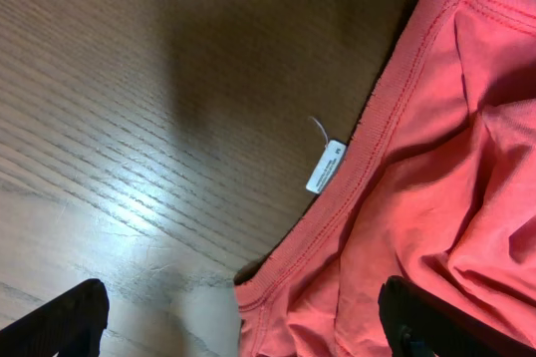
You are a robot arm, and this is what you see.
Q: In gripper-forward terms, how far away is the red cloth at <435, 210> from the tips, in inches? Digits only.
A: 3.0
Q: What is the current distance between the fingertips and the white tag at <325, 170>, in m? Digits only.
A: 0.111
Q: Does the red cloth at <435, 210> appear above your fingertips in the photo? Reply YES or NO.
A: YES
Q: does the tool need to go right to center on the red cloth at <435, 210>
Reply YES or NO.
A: YES
